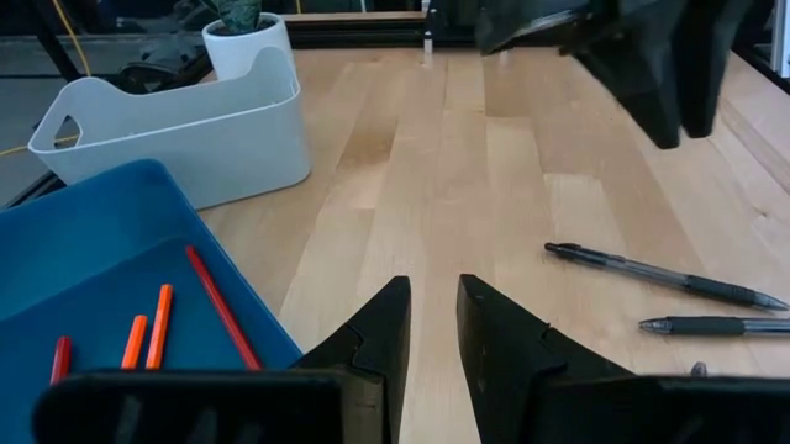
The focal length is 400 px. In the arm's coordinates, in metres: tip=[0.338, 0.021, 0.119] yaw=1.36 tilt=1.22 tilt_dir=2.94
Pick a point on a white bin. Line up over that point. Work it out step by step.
White bin: at (217, 128)
Going straight down, the gripper lands: below the picture
Error right in the picture ≈ -0.145 m
Error up in the picture ≈ 0.201 m
Picture right, in the arm's axes = (cos(yaw), sin(yaw)) = (cos(1.36), sin(1.36)) = (0.209, 0.978)
Picture up, in the arm's axes = (-sin(yaw), cos(yaw)) = (-0.978, 0.209)
Move = error right × picture right + error up × picture up = -0.145 × (0.209, 0.978) + 0.201 × (-0.978, 0.209) = (-0.227, -0.100) m
Goal = tip + move = (0.338, 0.021) + (-0.227, -0.100) = (0.111, -0.079) m
Distance to move = √((-0.227)² + (-0.100)²) = 0.248 m
Lined up already (within 0.02 m)? 0.248 ≥ 0.02, so no
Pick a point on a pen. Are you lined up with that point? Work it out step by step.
Pen: at (706, 287)
Going straight down, the gripper lands: below the picture
Error right in the picture ≈ 0.179 m
Error up in the picture ≈ 0.094 m
Picture right, in the arm's axes = (cos(yaw), sin(yaw)) = (cos(1.36), sin(1.36)) = (0.209, 0.978)
Picture up, in the arm's axes = (-sin(yaw), cos(yaw)) = (-0.978, 0.209)
Move = error right × picture right + error up × picture up = 0.179 × (0.209, 0.978) + 0.094 × (-0.978, 0.209) = (-0.055, 0.195) m
Goal = tip + move = (0.338, 0.021) + (-0.055, 0.195) = (0.283, 0.216) m
Distance to move = √((-0.055)² + 0.195²) = 0.203 m
Lined up (within 0.02 m)? 0.203 ≥ 0.02, so no
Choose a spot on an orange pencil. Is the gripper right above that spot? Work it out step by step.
Orange pencil: at (138, 326)
Going straight down, the gripper lands: below the picture
Error right in the picture ≈ -0.177 m
Error up in the picture ≈ 0.077 m
Picture right, in the arm's axes = (cos(yaw), sin(yaw)) = (cos(1.36), sin(1.36)) = (0.209, 0.978)
Picture up, in the arm's axes = (-sin(yaw), cos(yaw)) = (-0.978, 0.209)
Move = error right × picture right + error up × picture up = -0.177 × (0.209, 0.978) + 0.077 × (-0.978, 0.209) = (-0.112, -0.157) m
Goal = tip + move = (0.338, 0.021) + (-0.112, -0.157) = (0.226, -0.136) m
Distance to move = √((-0.112)² + (-0.157)²) = 0.193 m
Lined up (within 0.02 m)? 0.193 ≥ 0.02, so no
